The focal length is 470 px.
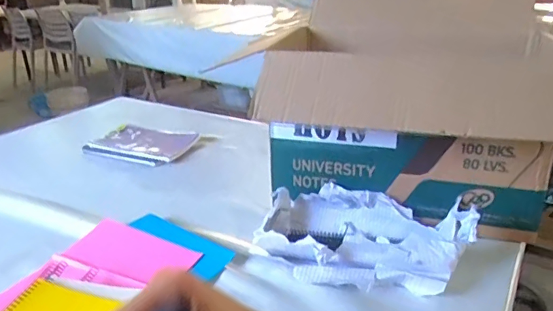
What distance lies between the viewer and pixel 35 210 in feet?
2.739

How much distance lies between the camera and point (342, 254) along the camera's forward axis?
0.662 meters

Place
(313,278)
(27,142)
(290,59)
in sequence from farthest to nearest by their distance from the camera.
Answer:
(27,142), (290,59), (313,278)

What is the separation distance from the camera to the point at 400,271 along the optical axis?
0.631 metres

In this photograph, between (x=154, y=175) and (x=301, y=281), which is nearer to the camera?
(x=301, y=281)

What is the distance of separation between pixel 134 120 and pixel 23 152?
284mm

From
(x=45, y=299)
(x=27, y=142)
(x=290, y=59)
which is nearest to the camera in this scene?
(x=45, y=299)

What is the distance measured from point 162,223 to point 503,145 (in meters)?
0.540

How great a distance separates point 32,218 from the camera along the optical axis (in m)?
0.820

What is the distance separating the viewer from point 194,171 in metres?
1.018

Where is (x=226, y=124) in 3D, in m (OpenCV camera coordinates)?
(-0.131, -0.082, 1.216)

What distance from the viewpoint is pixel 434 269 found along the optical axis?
2.058 ft

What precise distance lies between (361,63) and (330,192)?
0.214m

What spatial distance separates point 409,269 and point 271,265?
19.2cm

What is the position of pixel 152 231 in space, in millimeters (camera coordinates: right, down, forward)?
(-201, 122, 752)

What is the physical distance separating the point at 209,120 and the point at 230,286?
654mm

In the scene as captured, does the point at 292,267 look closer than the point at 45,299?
No

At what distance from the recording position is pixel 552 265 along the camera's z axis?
6.088ft

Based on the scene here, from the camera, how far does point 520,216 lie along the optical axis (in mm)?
702

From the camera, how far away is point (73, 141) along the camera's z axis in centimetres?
124.0

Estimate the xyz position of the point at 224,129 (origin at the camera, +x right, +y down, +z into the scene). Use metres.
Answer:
(-0.135, -0.067, 1.207)

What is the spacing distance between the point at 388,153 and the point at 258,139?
411 mm

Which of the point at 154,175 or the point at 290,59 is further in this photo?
the point at 154,175
